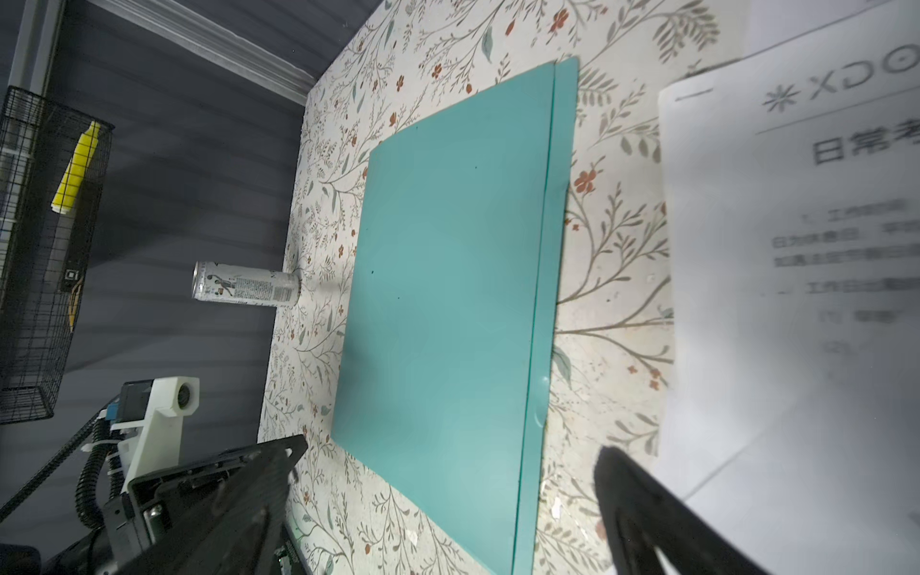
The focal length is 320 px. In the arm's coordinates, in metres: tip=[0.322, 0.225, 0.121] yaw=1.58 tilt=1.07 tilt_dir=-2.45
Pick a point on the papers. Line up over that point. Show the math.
Papers: pixel (797, 249)
Where the gripper would land: (601, 426)
Gap right in the image ≈ 0.083 m
Gap up in the image ≈ 0.064 m
Image right, in the arm's axes = (cos(yaw), sin(yaw)) = (cos(1.58), sin(1.58)) = (-0.009, 1.000)
Image up, in the arm's axes = (-sin(yaw), cos(yaw)) = (-1.000, -0.009)
Move = gap right * image right + gap up * image up = 0.083 * (-0.009, 1.000) + 0.064 * (-1.000, -0.009) = (-0.065, 0.082) m
Target = tip + move = (0.322, 0.225) + (-0.065, 0.082) = (0.257, 0.307) m
Length of the move = sqrt((-0.065)^2 + 0.082^2) = 0.105 m
Lined up before moving (within 0.02 m)? 0.105 >= 0.02, so no
